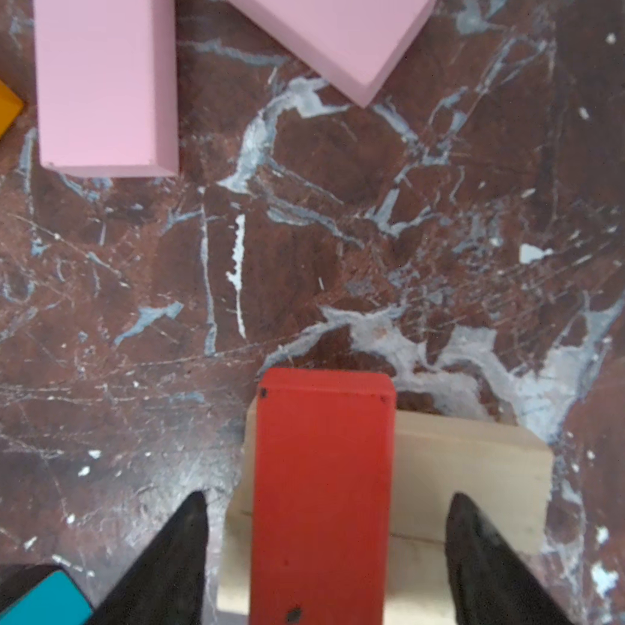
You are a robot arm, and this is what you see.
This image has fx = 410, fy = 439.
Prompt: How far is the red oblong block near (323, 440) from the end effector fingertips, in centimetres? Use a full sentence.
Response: The red oblong block near (323, 440) is located 2.0 cm from the end effector's fingertips.

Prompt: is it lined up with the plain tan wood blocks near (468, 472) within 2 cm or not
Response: no

